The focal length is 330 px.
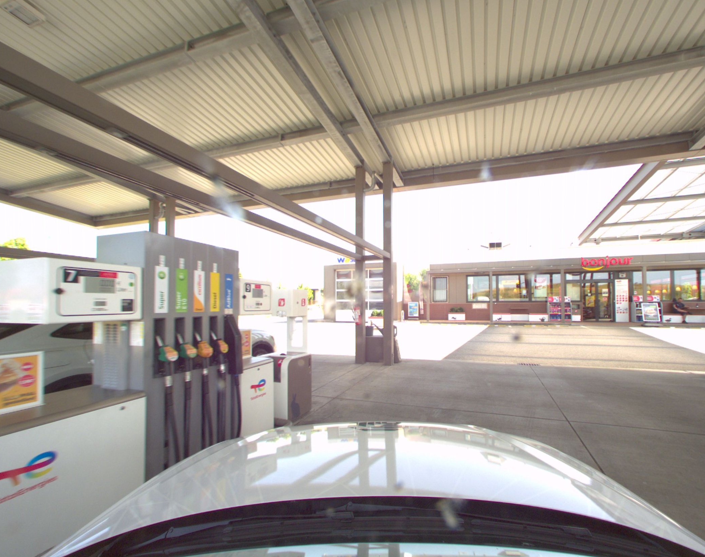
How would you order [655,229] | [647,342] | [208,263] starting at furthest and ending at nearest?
[655,229]
[647,342]
[208,263]

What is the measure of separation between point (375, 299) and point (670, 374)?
52.5 feet

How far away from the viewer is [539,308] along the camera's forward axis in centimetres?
1888

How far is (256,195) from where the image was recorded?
3369mm

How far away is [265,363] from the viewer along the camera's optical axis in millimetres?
3483

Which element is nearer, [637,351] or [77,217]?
[637,351]

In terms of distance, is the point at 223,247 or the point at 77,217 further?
the point at 77,217

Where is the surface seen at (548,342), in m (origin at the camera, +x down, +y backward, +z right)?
(2.17, -10.77, 6.71)

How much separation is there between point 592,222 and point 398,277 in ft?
35.1

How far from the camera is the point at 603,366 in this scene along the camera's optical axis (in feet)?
22.3

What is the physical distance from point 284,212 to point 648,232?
71.3 feet

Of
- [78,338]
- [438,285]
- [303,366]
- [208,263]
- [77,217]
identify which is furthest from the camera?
[438,285]

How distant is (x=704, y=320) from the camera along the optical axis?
15829 mm

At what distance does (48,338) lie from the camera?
3160 mm

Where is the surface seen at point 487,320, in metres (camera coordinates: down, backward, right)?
(2.50, -19.01, 8.08)

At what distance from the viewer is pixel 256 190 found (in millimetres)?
3282

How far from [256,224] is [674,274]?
2760cm

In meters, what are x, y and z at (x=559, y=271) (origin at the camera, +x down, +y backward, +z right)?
(-0.43, -18.66, 12.19)

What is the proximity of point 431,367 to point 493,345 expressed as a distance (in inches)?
177

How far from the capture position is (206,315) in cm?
285

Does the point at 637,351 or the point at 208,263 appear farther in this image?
the point at 637,351

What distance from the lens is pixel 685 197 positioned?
1238cm

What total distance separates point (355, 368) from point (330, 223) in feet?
12.9
